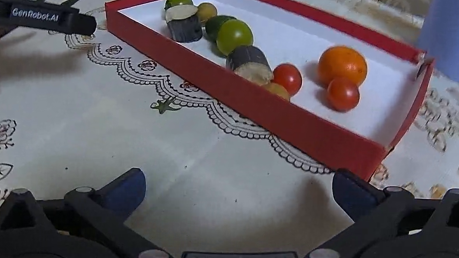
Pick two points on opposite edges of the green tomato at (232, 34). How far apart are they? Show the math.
Actual size ~ 3.3 cm
Edges: (216, 42), (249, 28)
Apparent size = sqrt((249 - 216)**2 + (42 - 28)**2) = 36 px
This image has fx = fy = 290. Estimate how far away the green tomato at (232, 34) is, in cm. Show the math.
Depth = focal length * actual size / apparent size = 290 * 3.3 / 36 = 26.6 cm
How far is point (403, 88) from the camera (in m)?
0.27
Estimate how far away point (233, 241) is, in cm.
13.2
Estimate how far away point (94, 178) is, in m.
0.15
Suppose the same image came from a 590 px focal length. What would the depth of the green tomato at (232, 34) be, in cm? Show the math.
Depth = focal length * actual size / apparent size = 590 * 3.3 / 36 = 54.1 cm
